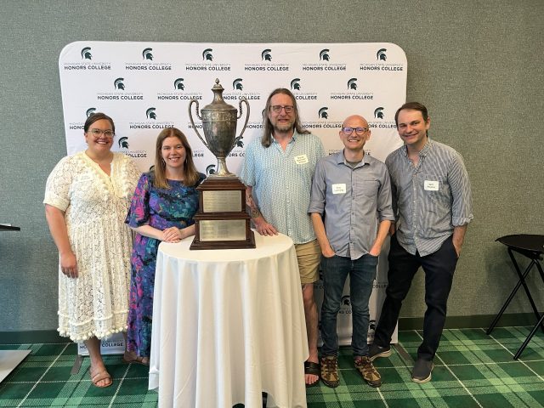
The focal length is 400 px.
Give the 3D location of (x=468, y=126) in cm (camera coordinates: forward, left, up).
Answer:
(281, -138, 54)

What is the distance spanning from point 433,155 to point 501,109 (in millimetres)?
984

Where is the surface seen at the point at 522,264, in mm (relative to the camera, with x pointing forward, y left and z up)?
(3068, -1914, -465)

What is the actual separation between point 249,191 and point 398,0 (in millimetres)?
1610

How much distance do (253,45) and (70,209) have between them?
1479 mm

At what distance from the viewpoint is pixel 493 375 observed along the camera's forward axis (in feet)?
8.11

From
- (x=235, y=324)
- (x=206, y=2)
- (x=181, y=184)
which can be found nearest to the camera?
(x=235, y=324)

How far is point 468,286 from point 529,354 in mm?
571

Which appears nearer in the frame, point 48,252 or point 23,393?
point 23,393

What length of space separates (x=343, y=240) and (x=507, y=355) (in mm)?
1515

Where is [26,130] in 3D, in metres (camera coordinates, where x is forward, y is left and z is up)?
(2.62, 1.60, 0.48)

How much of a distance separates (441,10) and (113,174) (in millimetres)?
2356

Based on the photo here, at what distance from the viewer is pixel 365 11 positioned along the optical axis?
2641mm

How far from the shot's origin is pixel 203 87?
256cm

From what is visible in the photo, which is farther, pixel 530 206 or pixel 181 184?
pixel 530 206

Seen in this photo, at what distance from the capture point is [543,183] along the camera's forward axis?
2934mm

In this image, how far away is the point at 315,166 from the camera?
2.33 metres

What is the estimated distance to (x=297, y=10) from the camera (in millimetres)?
2609

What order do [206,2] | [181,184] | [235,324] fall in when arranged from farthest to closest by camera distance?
[206,2], [181,184], [235,324]

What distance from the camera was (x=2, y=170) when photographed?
265cm

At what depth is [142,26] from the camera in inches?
101

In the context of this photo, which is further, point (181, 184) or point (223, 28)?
point (223, 28)

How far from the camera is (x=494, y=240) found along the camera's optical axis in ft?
9.77
